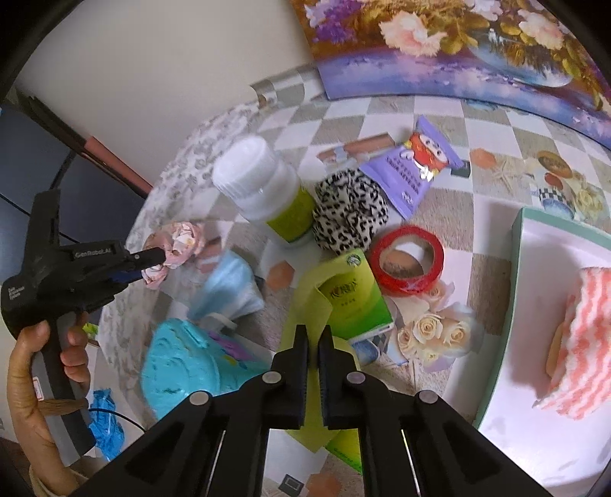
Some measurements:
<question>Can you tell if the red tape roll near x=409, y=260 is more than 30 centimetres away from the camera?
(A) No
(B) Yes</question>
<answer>(A)</answer>
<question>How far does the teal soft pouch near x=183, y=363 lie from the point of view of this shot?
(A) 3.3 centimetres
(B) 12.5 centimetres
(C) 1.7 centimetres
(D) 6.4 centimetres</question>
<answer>(B)</answer>
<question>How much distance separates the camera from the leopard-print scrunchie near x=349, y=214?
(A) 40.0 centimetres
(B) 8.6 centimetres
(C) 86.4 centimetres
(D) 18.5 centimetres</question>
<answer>(D)</answer>
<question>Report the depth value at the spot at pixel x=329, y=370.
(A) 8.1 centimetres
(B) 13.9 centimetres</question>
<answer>(A)</answer>
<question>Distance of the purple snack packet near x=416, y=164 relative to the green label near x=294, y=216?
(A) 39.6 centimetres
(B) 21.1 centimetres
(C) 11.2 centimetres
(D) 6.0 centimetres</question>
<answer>(C)</answer>
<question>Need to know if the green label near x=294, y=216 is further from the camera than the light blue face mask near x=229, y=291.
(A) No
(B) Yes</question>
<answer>(A)</answer>
